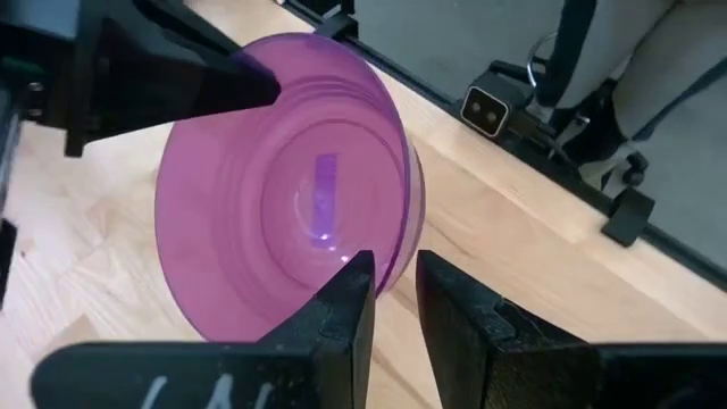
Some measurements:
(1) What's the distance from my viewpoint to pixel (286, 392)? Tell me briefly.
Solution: The depth is 1.4 inches.
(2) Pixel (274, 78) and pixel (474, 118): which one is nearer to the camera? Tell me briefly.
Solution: The nearer one is pixel (274, 78).
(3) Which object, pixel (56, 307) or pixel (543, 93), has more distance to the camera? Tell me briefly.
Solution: pixel (543, 93)
